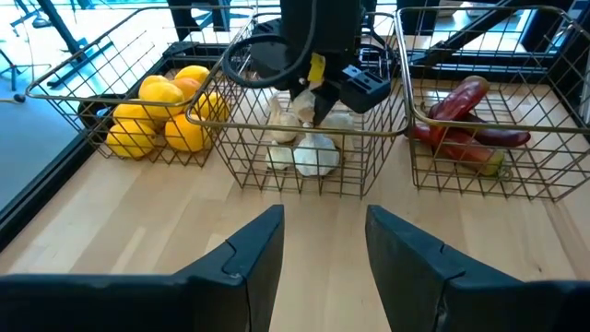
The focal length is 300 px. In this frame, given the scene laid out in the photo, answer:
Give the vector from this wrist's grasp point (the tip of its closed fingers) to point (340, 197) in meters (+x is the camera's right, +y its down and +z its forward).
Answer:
(0.042, 0.016, 0.254)

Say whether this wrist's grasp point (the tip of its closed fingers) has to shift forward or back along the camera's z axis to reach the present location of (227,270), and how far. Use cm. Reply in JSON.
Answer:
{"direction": "back", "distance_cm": 4.7}

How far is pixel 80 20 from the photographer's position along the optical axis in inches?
125.28

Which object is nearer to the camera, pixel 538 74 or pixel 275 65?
pixel 275 65

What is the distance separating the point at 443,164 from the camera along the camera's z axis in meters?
0.389

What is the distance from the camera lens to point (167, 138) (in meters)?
0.415

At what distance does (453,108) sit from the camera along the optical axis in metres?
0.385

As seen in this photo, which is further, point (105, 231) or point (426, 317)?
point (105, 231)

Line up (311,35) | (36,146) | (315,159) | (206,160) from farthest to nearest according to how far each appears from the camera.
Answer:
(36,146) > (206,160) > (315,159) > (311,35)

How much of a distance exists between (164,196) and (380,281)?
0.354 metres

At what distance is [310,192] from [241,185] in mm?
89

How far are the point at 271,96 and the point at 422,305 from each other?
0.485 metres

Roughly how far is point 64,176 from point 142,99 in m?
0.151

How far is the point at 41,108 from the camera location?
2207 millimetres

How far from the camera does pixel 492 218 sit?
0.331 metres

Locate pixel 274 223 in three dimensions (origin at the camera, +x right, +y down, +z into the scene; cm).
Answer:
(-0.7, 1.7, 9.1)

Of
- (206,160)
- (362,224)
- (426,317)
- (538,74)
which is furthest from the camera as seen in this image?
(538,74)

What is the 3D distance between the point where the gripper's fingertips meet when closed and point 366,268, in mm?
217

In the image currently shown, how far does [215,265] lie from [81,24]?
4115mm

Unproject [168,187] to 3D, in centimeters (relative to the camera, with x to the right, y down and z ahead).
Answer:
(-17.1, 2.5, 39.4)

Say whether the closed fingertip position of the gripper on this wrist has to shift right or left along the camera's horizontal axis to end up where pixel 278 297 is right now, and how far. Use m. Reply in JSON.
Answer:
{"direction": "left", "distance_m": 0.028}

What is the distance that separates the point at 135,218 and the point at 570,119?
614 millimetres

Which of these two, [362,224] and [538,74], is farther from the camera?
[538,74]

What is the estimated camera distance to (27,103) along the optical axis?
2269 mm

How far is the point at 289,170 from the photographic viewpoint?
401 mm

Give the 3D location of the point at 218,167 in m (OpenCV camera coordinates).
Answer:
(-0.110, -0.002, 0.414)

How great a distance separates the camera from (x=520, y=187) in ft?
1.171
